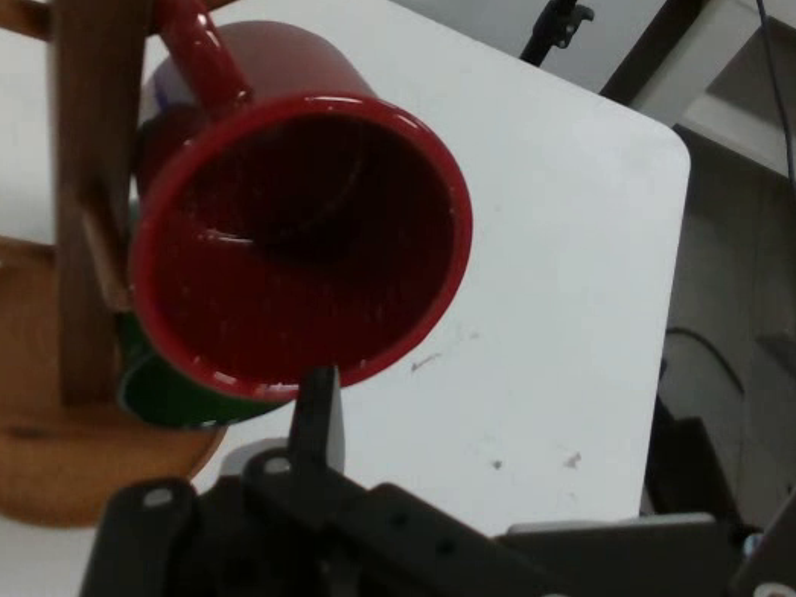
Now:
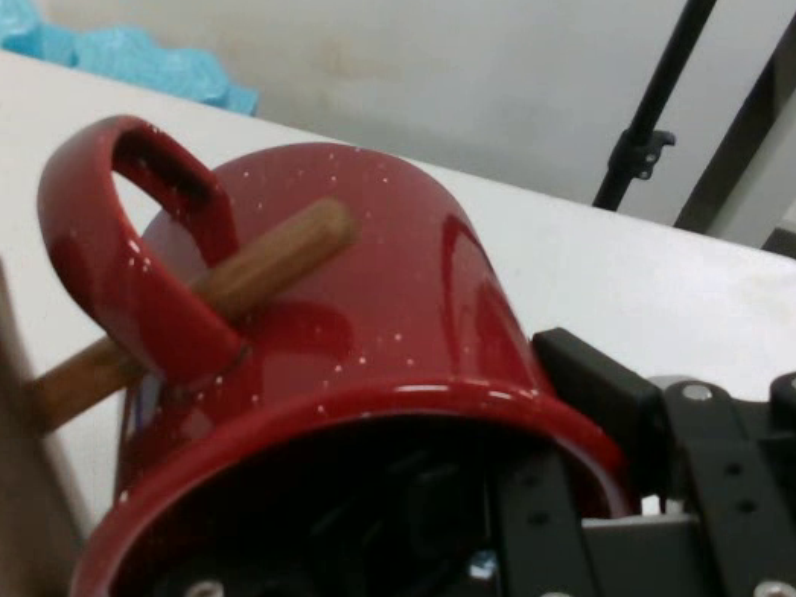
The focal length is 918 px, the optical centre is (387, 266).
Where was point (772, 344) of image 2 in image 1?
[634, 190]
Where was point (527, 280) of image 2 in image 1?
[445, 109]
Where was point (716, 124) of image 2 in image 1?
[640, 16]
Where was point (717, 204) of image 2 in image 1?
[632, 94]
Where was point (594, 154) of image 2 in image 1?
[528, 30]
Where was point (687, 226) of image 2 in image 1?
hidden
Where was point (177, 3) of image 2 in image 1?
out of view
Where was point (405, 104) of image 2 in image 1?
out of view
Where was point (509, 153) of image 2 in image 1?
[451, 16]
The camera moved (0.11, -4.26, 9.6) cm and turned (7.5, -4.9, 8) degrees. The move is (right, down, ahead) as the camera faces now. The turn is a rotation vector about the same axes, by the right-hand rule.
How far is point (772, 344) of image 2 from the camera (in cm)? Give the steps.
Same point in image 1: (634, 190)
Lens distortion: small
Corrected for the turn = (634, 190) rotated by (-7.5, 4.9, -8) degrees = (714, 270)
Shift in y = 270 - 344 = -74 px
Pixels from centre = 270 - 266 = 4 px
Depth = (focal length * move down - pixels from centre * move ahead) / shift = (918 * (-4.26) - 4 * 9.6) / (-74) = (-3910.68 - 38.4) / (-74) = -3949.08 / (-74) = 53.4 cm
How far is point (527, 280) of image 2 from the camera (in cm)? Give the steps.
Same point in image 1: (445, 109)
Lens distortion: small
Corrected for the turn = (445, 109) rotated by (-7.5, 4.9, -8) degrees = (509, 218)
Shift in y = 218 - 280 = -62 px
Pixels from centre = 218 - 266 = -48 px
Depth = (focal length * move down - pixels from centre * move ahead) / shift = (918 * (-4.26) - (-48) * 9.6) / (-62) = (-3910.68 - (-460.8)) / (-62) = -3449.88 / (-62) = 55.6 cm
